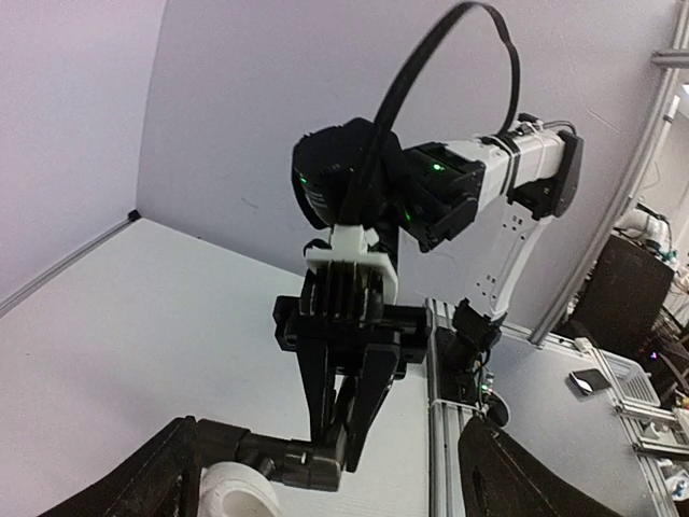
**Question:** How far does the camera sit from the point at x=87, y=479? In centimetres, please.
**Answer:** Roughly 29.2 cm.

**Question:** Does the point at x=320, y=497 appear deeper in the image than the point at x=214, y=80?
**Answer:** no

**Question:** Does the camera see the point at x=155, y=253 at a greater distance than the point at x=392, y=15?
**Answer:** yes

**Question:** the depth at the point at x=212, y=372? In centimetres, please.
**Answer:** Close to 49.9 cm.

**Question:** From this vantage point, how far off is the point at x=398, y=493? In centimetres, please.
**Answer:** Roughly 40.5 cm.

